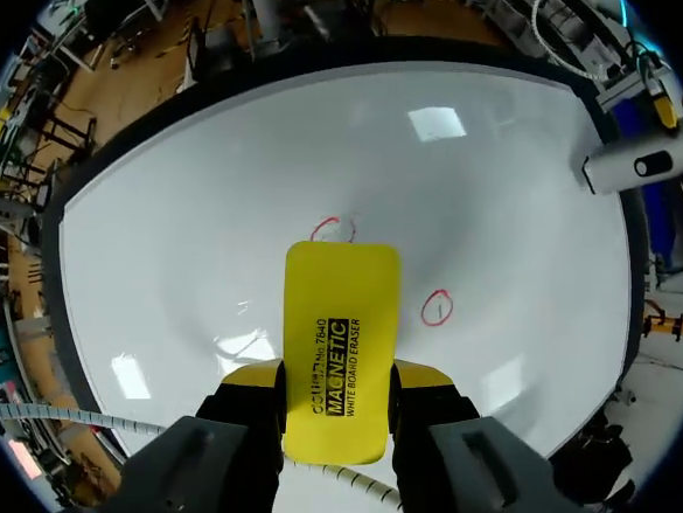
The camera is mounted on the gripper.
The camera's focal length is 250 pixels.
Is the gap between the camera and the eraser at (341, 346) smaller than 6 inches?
Yes
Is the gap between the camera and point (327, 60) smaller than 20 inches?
Yes
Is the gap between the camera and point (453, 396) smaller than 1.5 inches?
No
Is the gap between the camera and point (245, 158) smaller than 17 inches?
Yes
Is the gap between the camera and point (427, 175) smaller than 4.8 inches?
No
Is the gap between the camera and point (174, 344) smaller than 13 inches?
Yes
